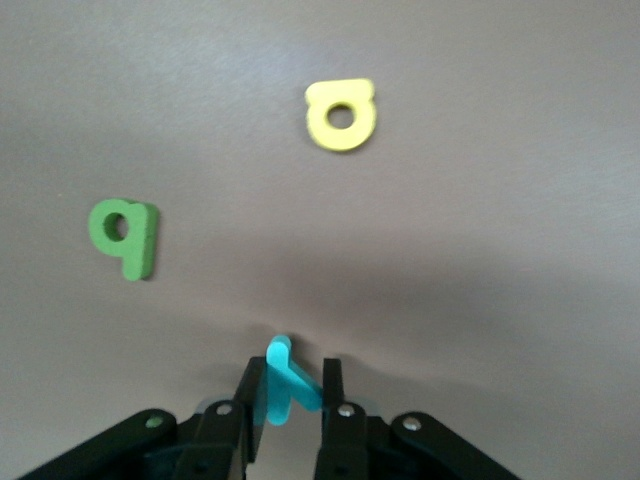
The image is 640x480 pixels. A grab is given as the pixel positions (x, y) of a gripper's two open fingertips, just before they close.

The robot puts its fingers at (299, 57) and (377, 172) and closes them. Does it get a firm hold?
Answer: Yes

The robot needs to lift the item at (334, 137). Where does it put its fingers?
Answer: [[281, 117], [401, 115]]

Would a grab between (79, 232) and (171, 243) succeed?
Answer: Yes

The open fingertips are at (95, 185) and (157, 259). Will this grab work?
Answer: No

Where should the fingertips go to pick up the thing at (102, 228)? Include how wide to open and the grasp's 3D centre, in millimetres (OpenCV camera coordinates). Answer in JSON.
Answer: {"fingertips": [[71, 231], [180, 244]], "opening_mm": 47, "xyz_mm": [-83, -2, 162]}

